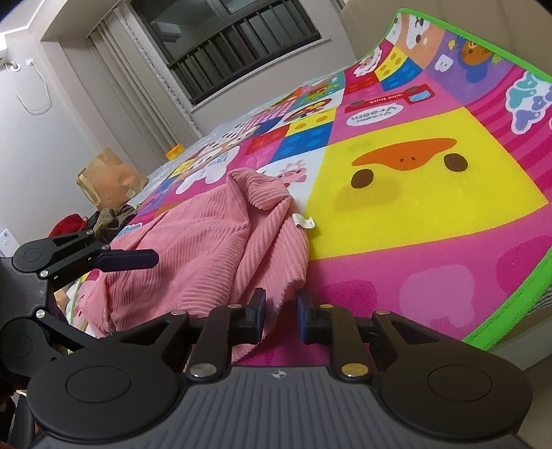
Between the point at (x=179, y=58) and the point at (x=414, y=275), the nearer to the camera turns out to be the point at (x=414, y=275).
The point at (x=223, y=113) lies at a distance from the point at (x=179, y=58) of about 77.3 centimeters.
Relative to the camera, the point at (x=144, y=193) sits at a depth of 107.1 centimeters.
